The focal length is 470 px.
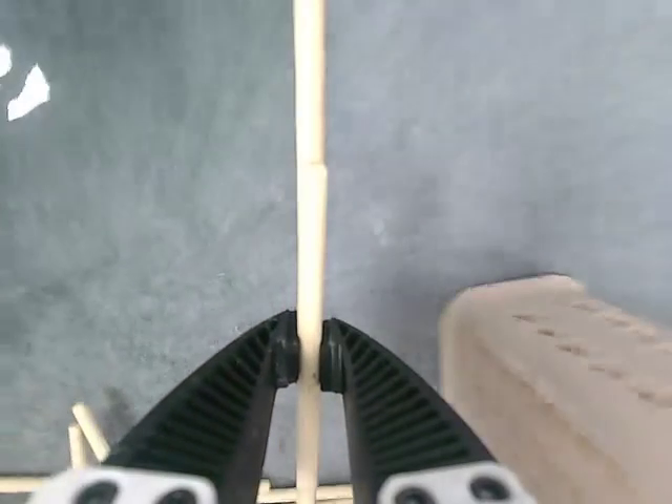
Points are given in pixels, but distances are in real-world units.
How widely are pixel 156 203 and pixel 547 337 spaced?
159mm

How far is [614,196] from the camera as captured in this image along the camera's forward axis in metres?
0.23

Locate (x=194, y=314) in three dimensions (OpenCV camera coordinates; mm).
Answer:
(-65, 27, 204)

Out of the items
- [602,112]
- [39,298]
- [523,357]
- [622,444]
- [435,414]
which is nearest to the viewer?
[435,414]

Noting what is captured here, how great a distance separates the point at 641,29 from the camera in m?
0.21

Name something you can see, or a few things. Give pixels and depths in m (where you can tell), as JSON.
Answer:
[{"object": "basket", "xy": [567, 358], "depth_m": 0.157}, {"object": "chopstick", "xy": [307, 105]}]

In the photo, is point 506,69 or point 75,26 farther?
point 506,69

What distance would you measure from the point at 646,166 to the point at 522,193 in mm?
64

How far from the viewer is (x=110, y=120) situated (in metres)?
0.18

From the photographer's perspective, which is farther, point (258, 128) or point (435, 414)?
point (258, 128)

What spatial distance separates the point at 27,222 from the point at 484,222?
0.624ft

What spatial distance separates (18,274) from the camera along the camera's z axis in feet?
0.61

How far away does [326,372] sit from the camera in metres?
0.12

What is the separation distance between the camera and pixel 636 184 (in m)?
0.23

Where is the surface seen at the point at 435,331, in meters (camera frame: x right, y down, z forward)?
(0.043, 0.038, 0.227)

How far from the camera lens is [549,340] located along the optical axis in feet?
0.56

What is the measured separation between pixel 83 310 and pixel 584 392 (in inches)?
7.34

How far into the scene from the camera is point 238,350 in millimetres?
111
